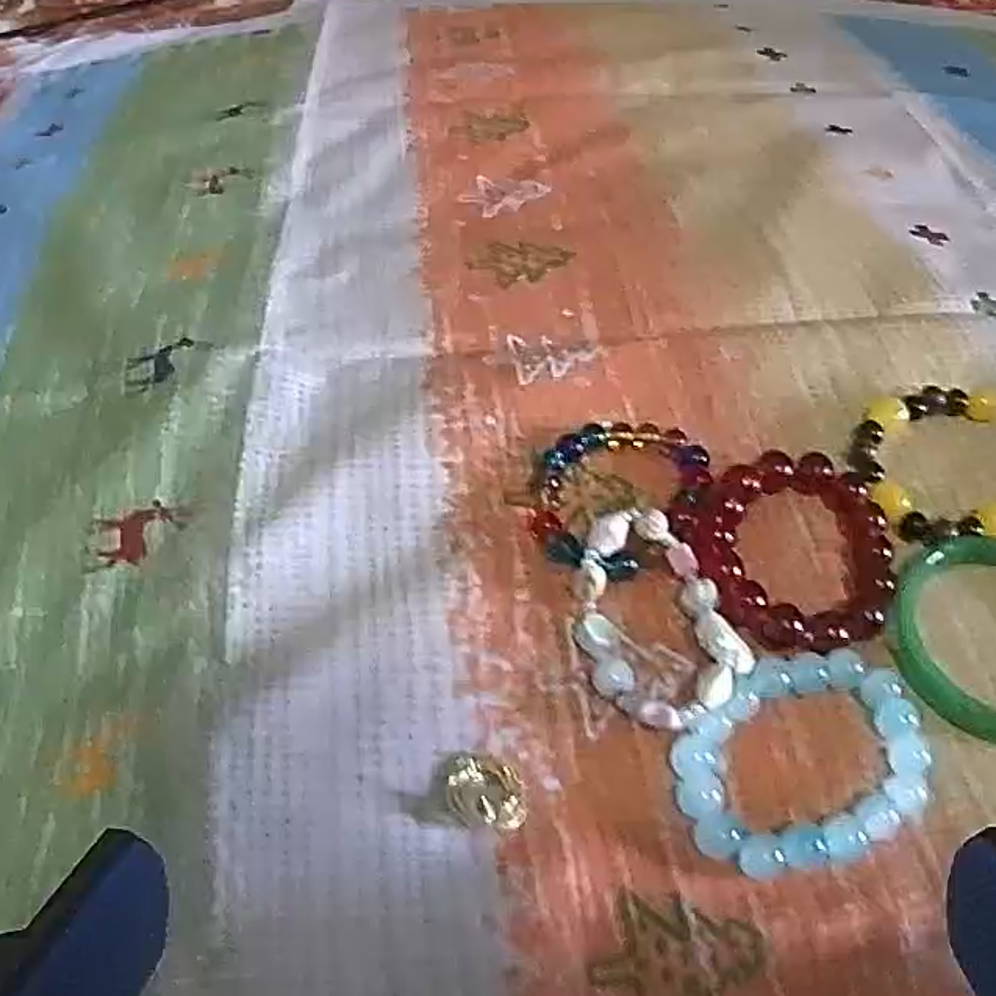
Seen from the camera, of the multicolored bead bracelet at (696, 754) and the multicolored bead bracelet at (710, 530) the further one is the multicolored bead bracelet at (710, 530).
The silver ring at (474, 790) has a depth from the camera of twenty-three centimetres.
